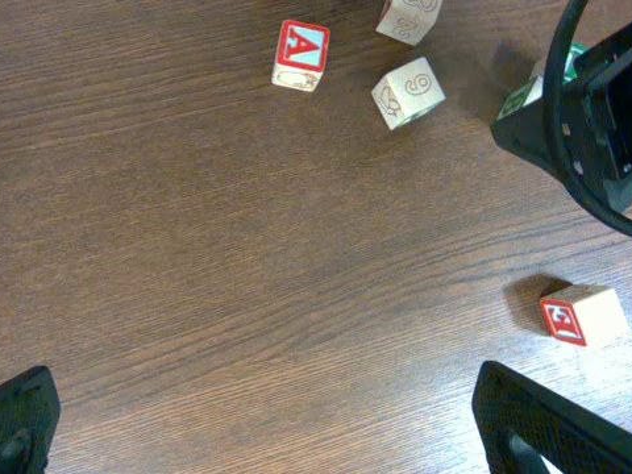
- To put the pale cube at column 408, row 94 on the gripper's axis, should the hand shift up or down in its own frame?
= up
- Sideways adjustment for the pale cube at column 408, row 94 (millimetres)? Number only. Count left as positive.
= -88
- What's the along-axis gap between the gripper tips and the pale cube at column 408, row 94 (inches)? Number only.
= 8.2
